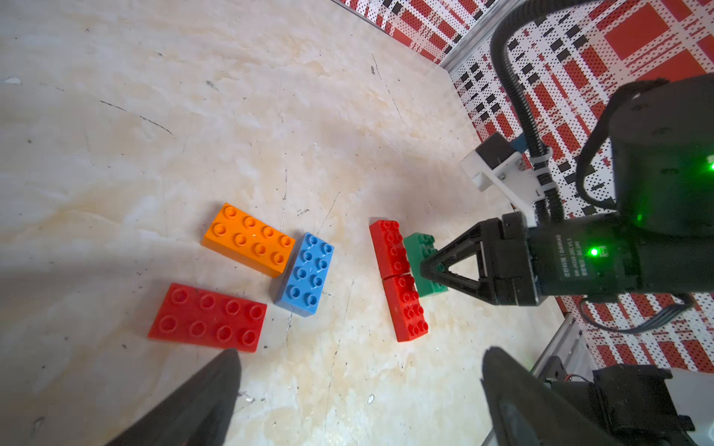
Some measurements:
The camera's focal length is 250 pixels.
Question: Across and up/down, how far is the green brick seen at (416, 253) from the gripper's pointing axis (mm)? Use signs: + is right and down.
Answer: [65, 72]

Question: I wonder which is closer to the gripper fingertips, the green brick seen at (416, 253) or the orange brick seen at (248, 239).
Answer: orange brick

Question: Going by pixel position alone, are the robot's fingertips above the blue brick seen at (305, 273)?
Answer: no

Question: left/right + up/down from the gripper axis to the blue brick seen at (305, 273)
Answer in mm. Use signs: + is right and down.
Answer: [-46, 46]

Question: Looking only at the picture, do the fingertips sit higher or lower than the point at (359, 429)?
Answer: higher

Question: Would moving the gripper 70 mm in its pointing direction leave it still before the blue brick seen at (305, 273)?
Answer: yes

